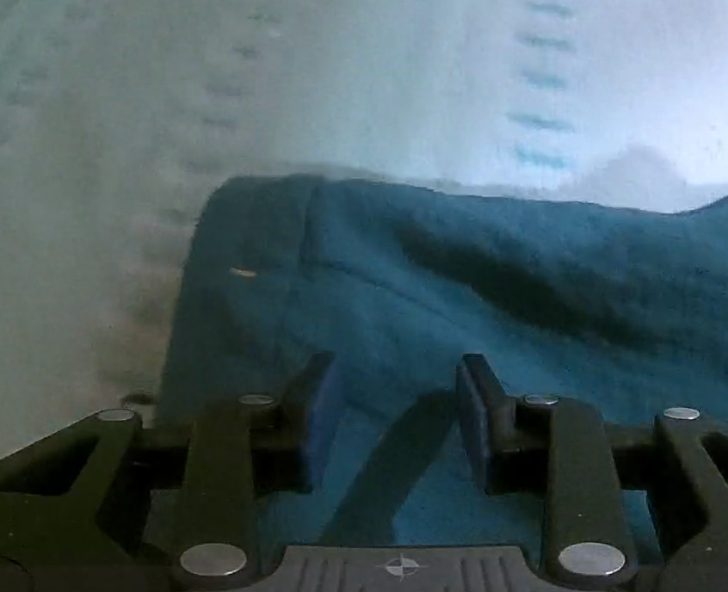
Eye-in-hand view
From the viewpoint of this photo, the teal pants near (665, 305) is 180 mm away.
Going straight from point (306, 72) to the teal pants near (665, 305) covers 190 mm.
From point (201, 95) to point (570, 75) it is 170 mm.
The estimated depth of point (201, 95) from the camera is 286 mm.
